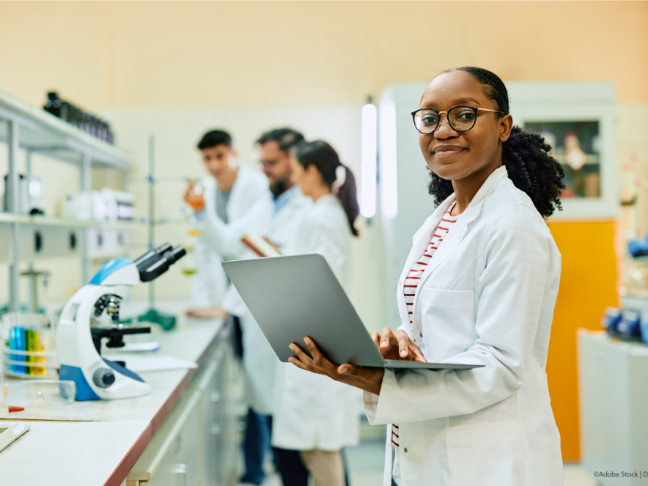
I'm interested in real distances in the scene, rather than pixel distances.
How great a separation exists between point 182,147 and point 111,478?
3055mm

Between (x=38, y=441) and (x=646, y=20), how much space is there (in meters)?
2.25

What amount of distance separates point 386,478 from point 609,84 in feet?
8.40

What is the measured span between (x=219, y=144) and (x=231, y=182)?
302 mm

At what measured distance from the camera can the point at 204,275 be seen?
347 centimetres

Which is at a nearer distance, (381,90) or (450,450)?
(450,450)

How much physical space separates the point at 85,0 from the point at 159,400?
3.20 m

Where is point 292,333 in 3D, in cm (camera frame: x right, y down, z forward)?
(-5, 16, 98)

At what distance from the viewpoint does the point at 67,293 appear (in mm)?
3399

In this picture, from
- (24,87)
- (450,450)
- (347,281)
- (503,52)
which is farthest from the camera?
(24,87)

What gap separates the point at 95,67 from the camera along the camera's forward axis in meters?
3.70

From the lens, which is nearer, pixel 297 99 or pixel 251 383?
pixel 251 383

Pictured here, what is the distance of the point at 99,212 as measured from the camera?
2.97 metres

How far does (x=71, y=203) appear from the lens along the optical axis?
2758 millimetres

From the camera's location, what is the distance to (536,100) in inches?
114

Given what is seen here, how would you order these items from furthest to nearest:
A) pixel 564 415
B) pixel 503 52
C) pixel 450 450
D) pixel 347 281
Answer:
pixel 564 415 → pixel 347 281 → pixel 503 52 → pixel 450 450

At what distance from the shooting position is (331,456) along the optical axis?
6.90 feet

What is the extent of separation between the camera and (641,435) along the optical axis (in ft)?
5.28

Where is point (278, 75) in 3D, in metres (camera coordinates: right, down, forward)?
(-0.30, -1.12, 3.73)

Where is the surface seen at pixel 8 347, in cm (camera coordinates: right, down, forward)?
(-92, 31, 162)

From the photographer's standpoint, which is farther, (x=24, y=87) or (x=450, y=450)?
(x=24, y=87)

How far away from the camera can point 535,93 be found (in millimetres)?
2867

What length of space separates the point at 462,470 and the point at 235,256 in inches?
84.2
